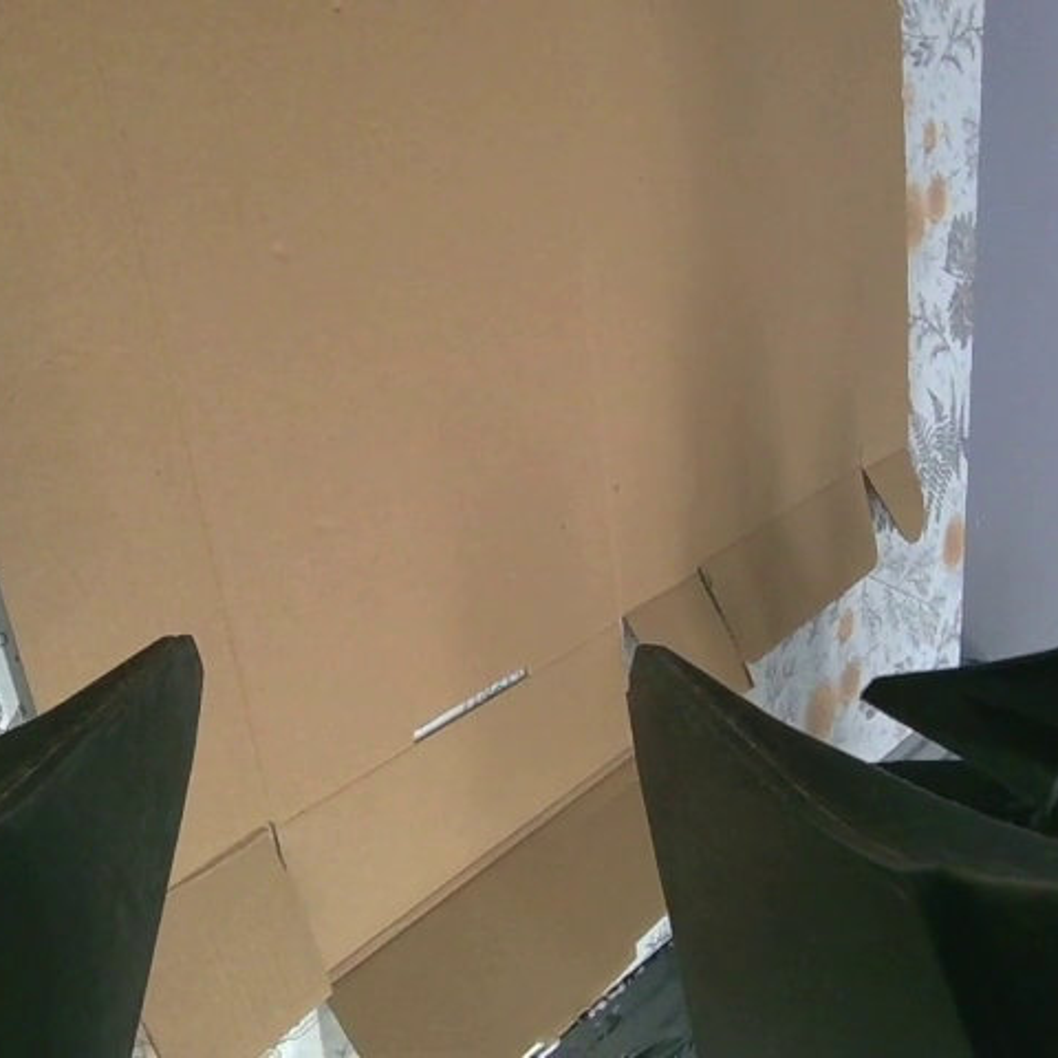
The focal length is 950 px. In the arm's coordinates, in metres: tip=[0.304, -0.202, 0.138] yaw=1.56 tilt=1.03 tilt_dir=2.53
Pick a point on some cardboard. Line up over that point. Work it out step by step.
Cardboard: at (411, 285)
Spot straight below the gripper: (79, 579)
Offset right in the picture ~ 0.111 m
Offset up in the picture ~ 0.087 m
Picture right, in the arm's axes = (cos(yaw), sin(yaw)) = (cos(1.56), sin(1.56)) = (0.011, 1.000)
Picture up, in the arm's axes = (-sin(yaw), cos(yaw)) = (-1.000, 0.011)
Move = offset right * picture right + offset up * picture up = 0.111 * (0.011, 1.000) + 0.087 * (-1.000, 0.011) = (-0.086, 0.112) m
New position = tip + move = (0.304, -0.202) + (-0.086, 0.112) = (0.218, -0.090) m
Distance to move = sqrt((-0.086)**2 + 0.112**2) = 0.141 m
Lined up already (within 0.02 m)? 0.141 >= 0.02, so no
